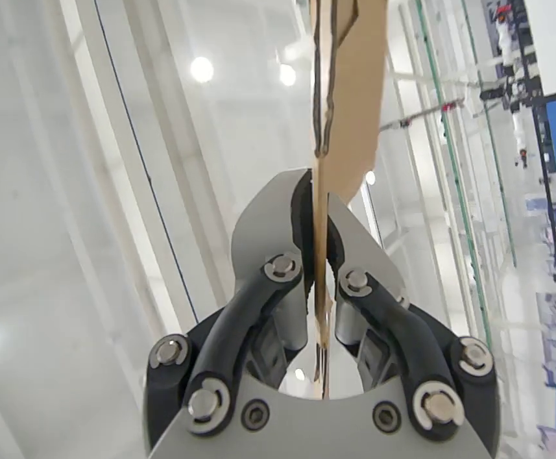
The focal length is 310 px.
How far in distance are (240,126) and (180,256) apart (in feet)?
7.928

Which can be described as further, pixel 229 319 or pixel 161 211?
pixel 161 211

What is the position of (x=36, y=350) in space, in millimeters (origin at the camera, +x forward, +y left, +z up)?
(4582, 3267, -1637)

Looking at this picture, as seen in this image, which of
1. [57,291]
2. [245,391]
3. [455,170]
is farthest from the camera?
[455,170]

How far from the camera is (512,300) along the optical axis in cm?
496.8

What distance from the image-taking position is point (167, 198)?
5.303m

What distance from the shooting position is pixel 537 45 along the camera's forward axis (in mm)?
1746

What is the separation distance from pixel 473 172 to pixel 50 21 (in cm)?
700.9

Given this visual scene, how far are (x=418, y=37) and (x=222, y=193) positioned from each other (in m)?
4.644

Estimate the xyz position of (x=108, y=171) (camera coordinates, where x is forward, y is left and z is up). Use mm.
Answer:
(5123, 2676, 916)

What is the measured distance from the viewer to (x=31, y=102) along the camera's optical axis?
437.8cm

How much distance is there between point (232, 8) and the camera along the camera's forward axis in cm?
511.6

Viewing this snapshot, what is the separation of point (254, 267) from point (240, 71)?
5927 millimetres

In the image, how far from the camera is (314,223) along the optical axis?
0.342ft

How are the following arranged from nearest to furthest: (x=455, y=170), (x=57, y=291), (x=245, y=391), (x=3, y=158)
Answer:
(x=245, y=391) → (x=3, y=158) → (x=57, y=291) → (x=455, y=170)

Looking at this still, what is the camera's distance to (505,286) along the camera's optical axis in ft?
16.420

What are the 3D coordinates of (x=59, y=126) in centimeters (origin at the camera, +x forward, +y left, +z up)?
(466.8, 318.1, 149.8)

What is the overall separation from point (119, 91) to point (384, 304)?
5438mm

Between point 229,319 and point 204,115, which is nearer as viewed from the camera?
point 229,319

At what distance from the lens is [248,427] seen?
0.213ft

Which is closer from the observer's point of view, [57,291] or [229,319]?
[229,319]

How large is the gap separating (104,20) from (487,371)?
6.092 m

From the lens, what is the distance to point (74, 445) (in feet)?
16.084
